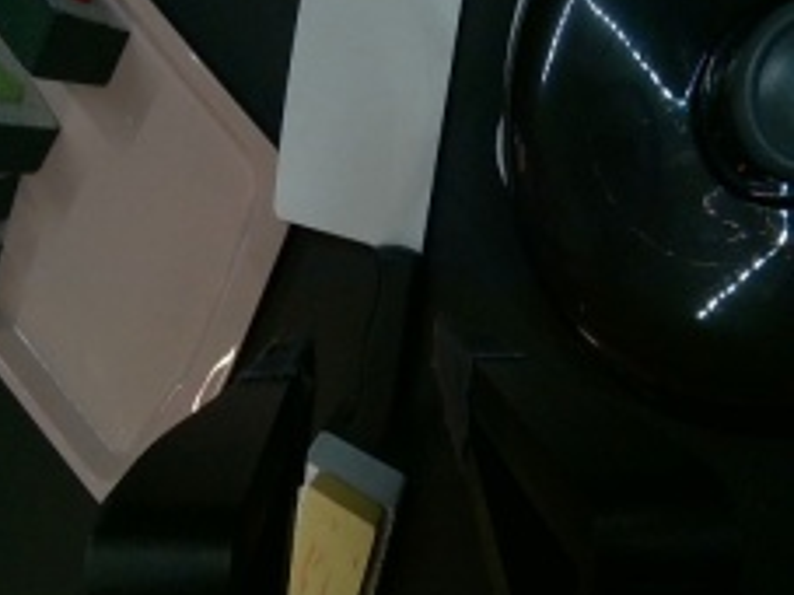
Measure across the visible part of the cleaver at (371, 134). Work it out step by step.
Actual size: about 5.5 cm
Edge pixels: (284, 120), (436, 145)
Size in the image = sqrt((436 - 284)^2 + (145 - 120)^2) = 154 px
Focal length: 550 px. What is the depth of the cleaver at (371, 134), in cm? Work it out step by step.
Depth = focal length * actual size / size in the image = 550 * 5.5 / 154 = 19.6 cm
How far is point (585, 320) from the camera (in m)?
0.140
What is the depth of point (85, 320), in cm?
24.5
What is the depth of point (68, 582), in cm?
27.8
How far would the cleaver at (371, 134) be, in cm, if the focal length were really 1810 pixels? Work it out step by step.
Depth = focal length * actual size / size in the image = 1810 * 5.5 / 154 = 64.6 cm
